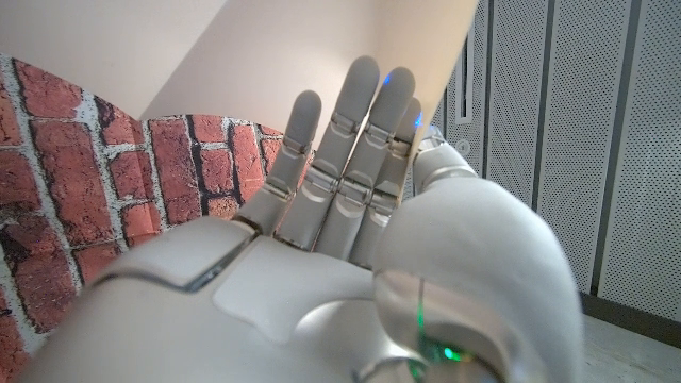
1. If I drew a straight line from the point at <497, 118> to the point at <621, 219>, how long would it be?
(A) 84.9 centimeters
(B) 51.9 centimeters
(B)
2. Need depth of the point at <461, 101> from the camera.
(A) 111.9 centimeters
(B) 230.2 centimeters
(A)
3. How far off is the point at <133, 137> from the point at <235, 189>?
(A) 18.9 centimeters
(B) 8.6 centimeters
(C) 41.3 centimeters
(D) 90.2 centimeters
(A)
4. Who's closer to the camera, the point at <621, 219> or the point at <466, 95>?
(A) the point at <466, 95>
(B) the point at <621, 219>
(B)
5. Less than 30 centimeters from the camera: is that where the point at <235, 189> is?
(A) No
(B) Yes
(A)
